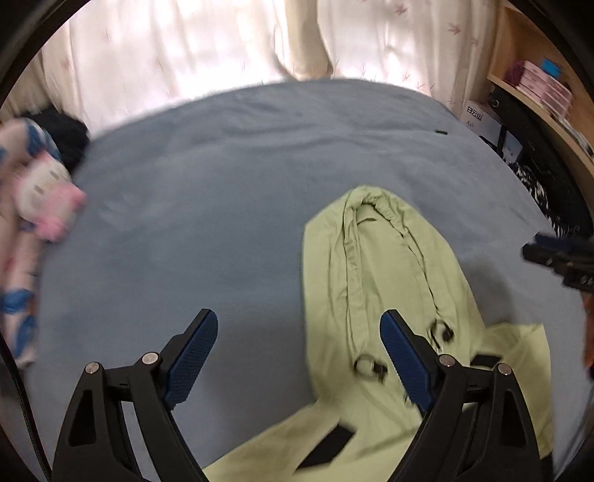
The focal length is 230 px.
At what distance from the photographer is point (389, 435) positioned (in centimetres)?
18.2

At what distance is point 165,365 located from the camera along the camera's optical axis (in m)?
0.065

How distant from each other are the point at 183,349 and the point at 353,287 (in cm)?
22.3

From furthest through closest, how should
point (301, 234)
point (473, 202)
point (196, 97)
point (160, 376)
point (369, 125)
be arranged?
point (196, 97)
point (369, 125)
point (473, 202)
point (301, 234)
point (160, 376)

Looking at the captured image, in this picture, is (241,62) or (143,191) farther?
(241,62)

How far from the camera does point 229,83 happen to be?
625 millimetres

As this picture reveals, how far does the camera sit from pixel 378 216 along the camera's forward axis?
32.6 cm

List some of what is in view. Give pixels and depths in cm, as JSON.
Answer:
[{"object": "hoodie", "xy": [390, 296], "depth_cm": 25.7}]

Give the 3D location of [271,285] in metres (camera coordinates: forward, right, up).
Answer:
(0.286, -0.030, -0.043)

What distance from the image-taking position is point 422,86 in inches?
27.91

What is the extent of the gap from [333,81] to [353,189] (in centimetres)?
60.5

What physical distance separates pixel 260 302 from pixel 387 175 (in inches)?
12.57

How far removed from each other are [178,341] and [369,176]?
0.396m

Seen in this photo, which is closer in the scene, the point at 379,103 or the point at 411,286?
the point at 411,286

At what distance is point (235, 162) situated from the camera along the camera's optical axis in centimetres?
40.3

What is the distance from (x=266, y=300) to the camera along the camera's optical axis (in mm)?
276

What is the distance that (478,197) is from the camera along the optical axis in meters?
0.382

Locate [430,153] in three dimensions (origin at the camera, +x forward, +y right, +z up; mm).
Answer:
(446, 325, 237)
